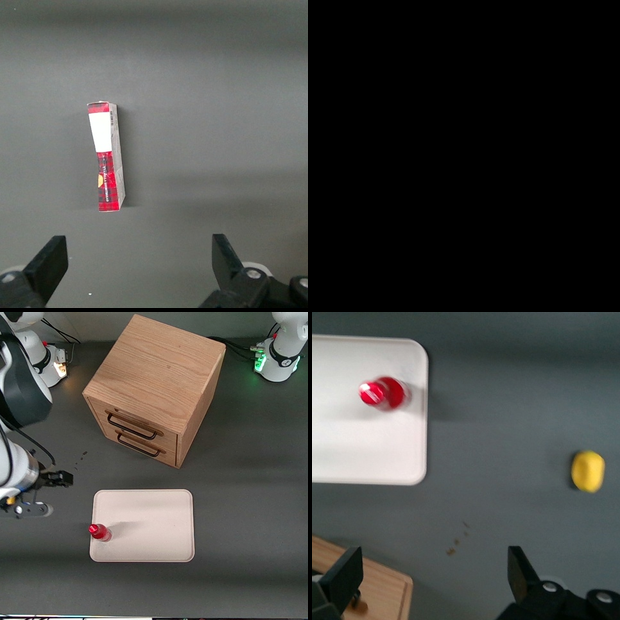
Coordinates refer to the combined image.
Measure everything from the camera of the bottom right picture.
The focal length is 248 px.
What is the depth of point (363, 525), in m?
0.528
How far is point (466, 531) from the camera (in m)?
0.541
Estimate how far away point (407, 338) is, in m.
0.436
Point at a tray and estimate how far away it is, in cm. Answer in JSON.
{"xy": [317, 434], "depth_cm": 47.3}
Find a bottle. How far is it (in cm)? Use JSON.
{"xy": [384, 392], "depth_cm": 31.0}
